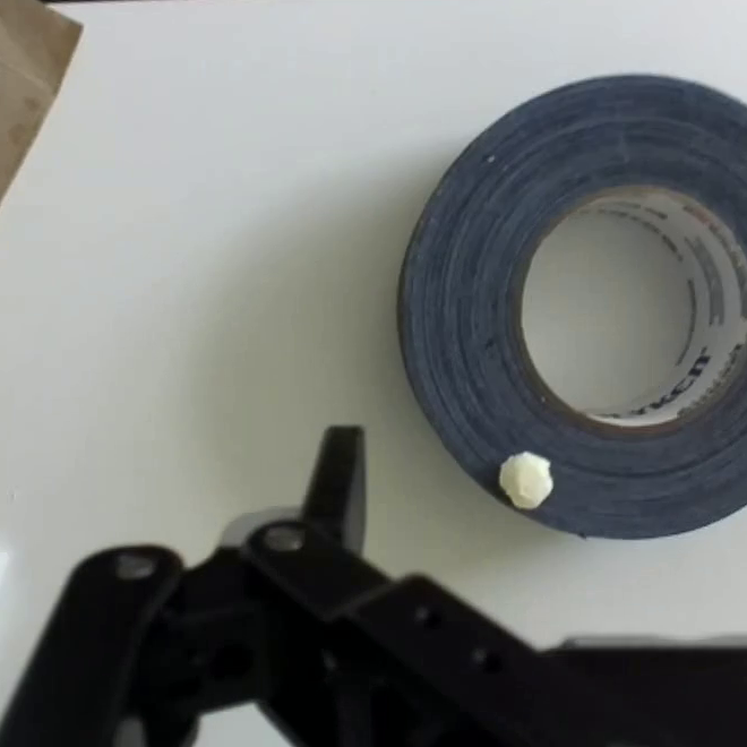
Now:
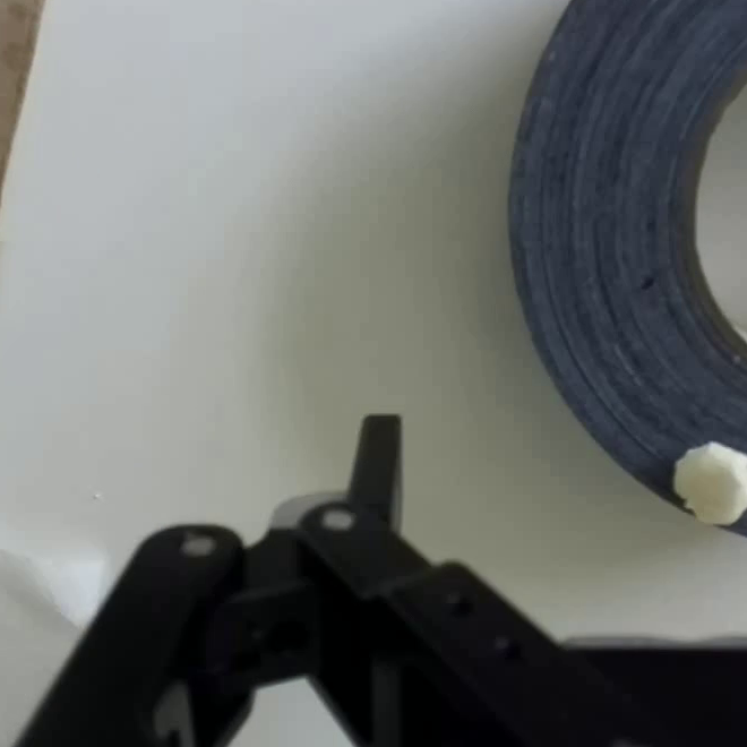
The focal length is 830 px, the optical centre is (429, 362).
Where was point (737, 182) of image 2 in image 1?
[545, 296]
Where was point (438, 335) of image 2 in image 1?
[329, 383]
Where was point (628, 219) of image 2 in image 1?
[480, 300]
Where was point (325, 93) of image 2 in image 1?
[266, 197]
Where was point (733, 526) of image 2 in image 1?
[535, 513]
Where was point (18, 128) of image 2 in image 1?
[11, 187]
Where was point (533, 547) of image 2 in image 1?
[384, 556]
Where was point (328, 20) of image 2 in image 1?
[276, 148]
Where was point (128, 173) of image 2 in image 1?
[99, 233]
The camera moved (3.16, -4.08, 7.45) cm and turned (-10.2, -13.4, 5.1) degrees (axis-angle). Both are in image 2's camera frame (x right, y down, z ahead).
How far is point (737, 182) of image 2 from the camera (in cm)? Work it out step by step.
Match in image 1: (545, 296)
Lens distortion: small
Without the rotation = (545, 296) rotated by (10.2, 13.4, -5.1) degrees = (747, 113)
Parallax in y = 113 − 182 = -69 px
Pixels from centre = 113 − 362 = -249 px
Depth = (focal length × move down − pixels from centre × move ahead) / parallax = (830 × (-4.08) − (-249) × 7.45) / (-69) = (-3386.4 − (-1855.05)) / (-69) = -1531.35 / (-69) = 22.2 cm
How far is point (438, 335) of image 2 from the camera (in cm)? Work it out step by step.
Match in image 1: (329, 383)
Lens distortion: small
Without the rotation = (329, 383) rotated by (10.2, 13.4, -5.1) degrees = (520, 234)
Parallax in y = 234 − 335 = -101 px
Pixels from centre = 234 − 362 = -128 px
Depth = (focal length × move down − pixels from centre × move ahead) / parallax = (830 × (-4.08) − (-128) × 7.45) / (-101) = (-3386.4 − (-953.6)) / (-101) = -2432.8 / (-101) = 24.1 cm
